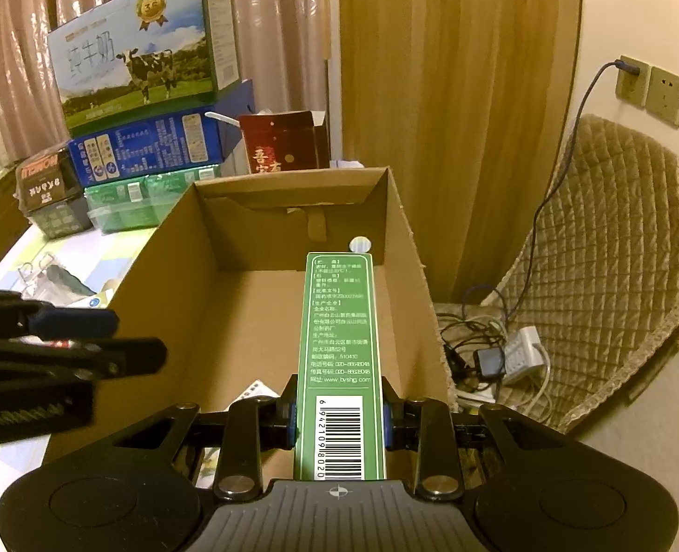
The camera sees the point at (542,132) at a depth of 62 centimeters.
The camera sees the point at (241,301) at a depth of 38 centimeters.
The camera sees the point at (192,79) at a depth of 37 centimeters.
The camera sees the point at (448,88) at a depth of 57 centimeters.
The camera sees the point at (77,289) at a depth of 38 centimeters.
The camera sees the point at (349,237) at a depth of 39 centimeters.
